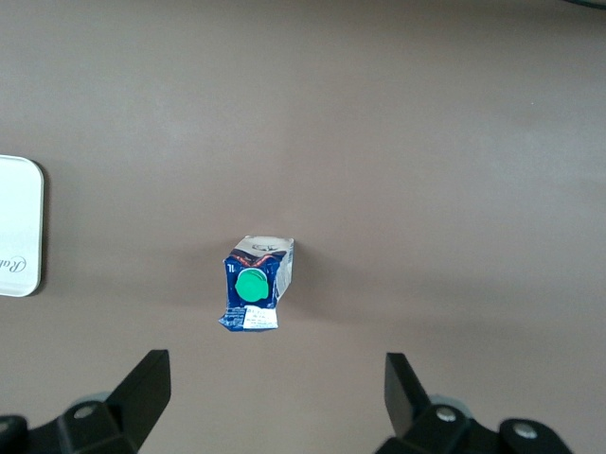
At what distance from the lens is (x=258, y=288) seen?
40.5 cm

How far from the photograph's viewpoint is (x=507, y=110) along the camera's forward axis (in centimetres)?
53.7

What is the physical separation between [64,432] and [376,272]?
0.51 m

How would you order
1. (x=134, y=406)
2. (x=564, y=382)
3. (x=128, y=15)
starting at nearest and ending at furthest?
(x=134, y=406) → (x=128, y=15) → (x=564, y=382)

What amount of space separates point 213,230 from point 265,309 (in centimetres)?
20.8

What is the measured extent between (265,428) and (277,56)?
0.60 m

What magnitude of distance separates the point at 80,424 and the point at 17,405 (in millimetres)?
716

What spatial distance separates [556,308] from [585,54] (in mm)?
382

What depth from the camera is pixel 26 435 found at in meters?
0.10

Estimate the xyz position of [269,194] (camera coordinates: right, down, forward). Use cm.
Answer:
(-5.5, -5.2, 56.2)

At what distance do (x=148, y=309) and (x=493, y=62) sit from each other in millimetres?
651

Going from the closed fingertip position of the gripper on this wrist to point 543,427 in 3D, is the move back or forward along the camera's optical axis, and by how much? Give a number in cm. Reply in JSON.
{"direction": "back", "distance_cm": 6.7}

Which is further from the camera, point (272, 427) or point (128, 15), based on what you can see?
point (272, 427)

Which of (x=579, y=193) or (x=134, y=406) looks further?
(x=579, y=193)

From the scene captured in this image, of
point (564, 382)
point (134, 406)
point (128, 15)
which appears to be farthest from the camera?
point (564, 382)

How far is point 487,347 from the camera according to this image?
58.4 centimetres

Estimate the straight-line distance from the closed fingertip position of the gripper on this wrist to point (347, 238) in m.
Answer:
0.41

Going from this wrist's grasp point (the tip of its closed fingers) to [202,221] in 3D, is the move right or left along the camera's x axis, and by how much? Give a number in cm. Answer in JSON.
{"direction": "left", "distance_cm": 15.0}

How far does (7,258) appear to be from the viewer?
0.58m

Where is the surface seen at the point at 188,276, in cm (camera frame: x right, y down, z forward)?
(-18.5, 7.7, 58.2)

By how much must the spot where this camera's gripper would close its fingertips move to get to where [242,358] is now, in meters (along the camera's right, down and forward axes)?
(-0.092, 0.154, 0.434)

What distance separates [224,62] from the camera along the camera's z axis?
0.54 m

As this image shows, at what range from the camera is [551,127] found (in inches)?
21.18

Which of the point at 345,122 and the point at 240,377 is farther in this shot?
the point at 240,377

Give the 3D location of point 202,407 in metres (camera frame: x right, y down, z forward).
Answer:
(-0.173, 0.301, 0.611)

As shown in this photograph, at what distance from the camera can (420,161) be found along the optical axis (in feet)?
1.80

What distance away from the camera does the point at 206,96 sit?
0.55 m
